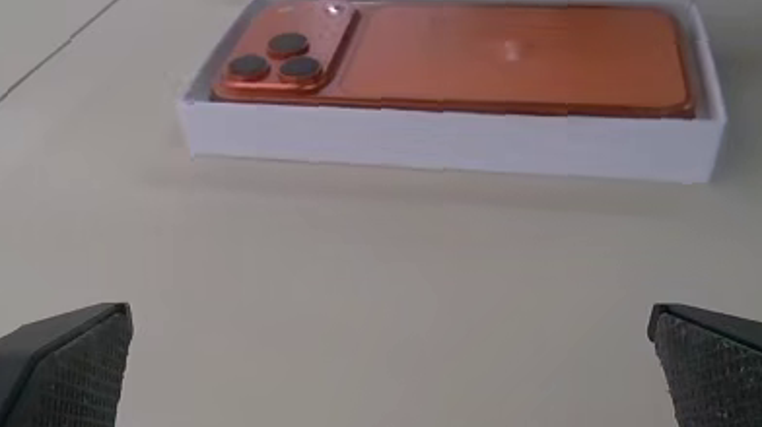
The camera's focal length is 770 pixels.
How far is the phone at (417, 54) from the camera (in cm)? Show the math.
True size ~ 15.5 cm
Edges: (233, 49), (688, 63)
Size in the image = sqrt((688 - 233)**2 + (63 - 49)**2) = 455 px
Depth = focal length * true size / size in the image = 770 * 15.5 / 455 = 26.2 cm
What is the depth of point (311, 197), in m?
0.246
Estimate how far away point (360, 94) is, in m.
0.252
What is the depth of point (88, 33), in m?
0.360
